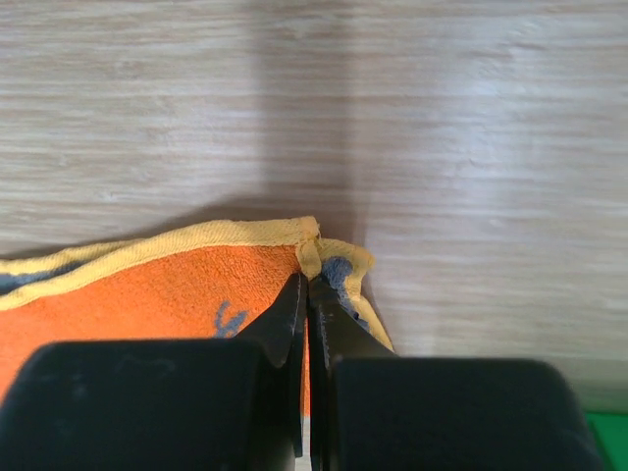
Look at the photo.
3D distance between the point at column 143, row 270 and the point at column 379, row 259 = 10.7 centimetres.
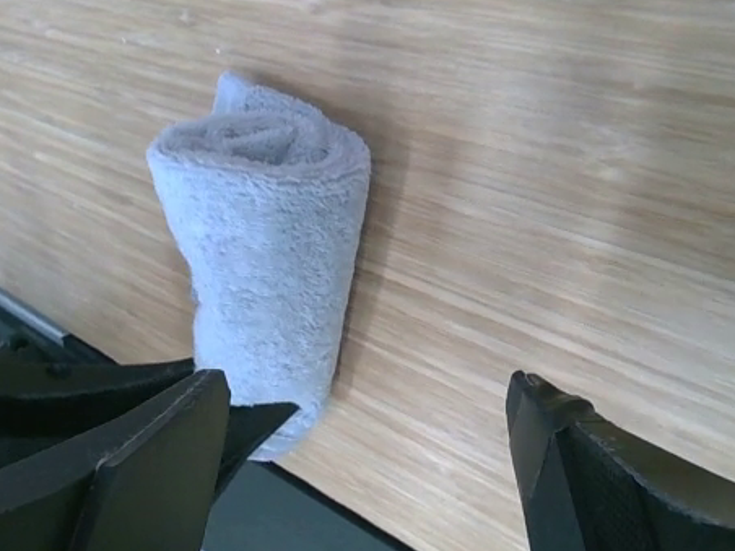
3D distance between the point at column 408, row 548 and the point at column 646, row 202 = 19.1 centimetres.
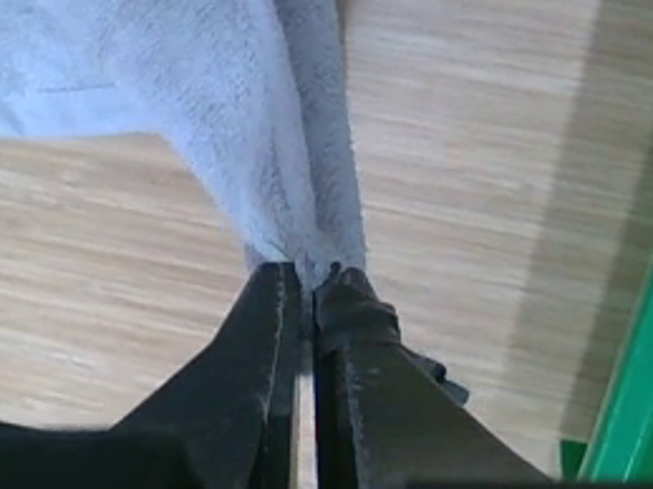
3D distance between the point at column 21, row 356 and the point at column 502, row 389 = 16.3 centimetres.
